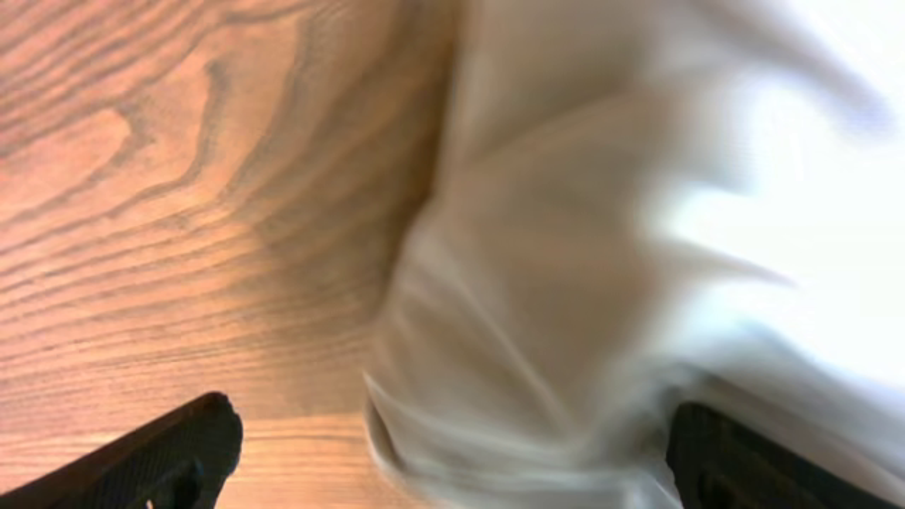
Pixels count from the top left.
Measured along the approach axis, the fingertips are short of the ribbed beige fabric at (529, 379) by 2.5 centimetres.
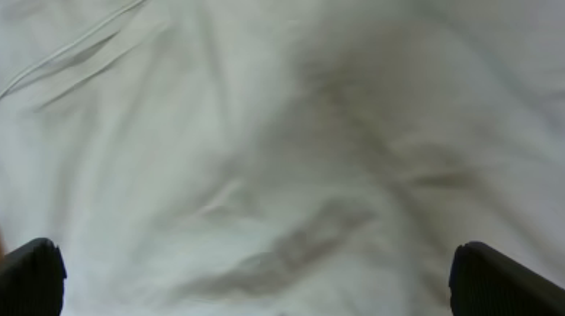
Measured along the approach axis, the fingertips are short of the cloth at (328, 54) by 18.7 centimetres.
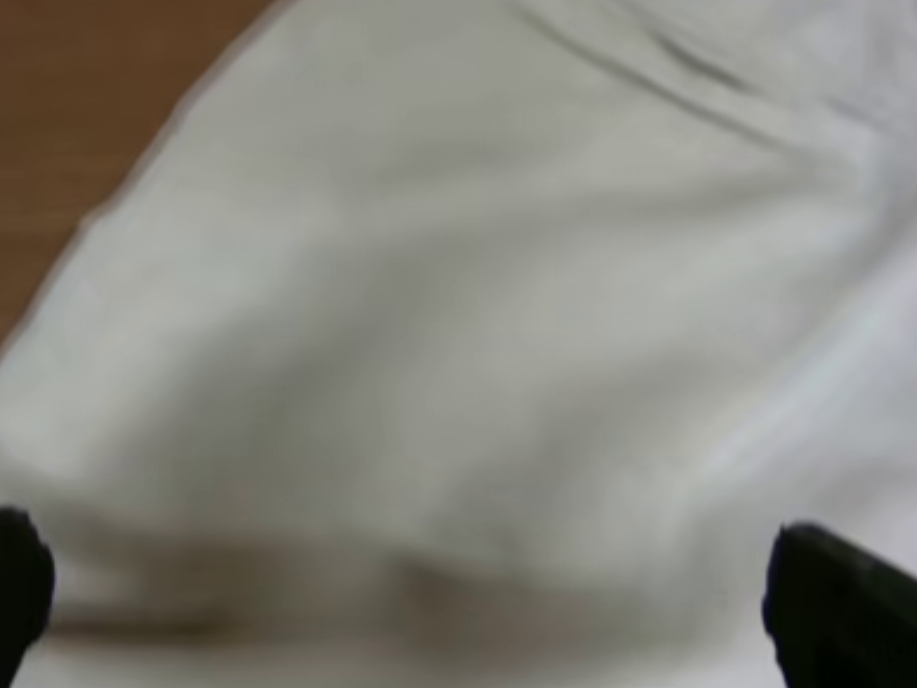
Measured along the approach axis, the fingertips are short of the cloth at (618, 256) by 16.2 centimetres.
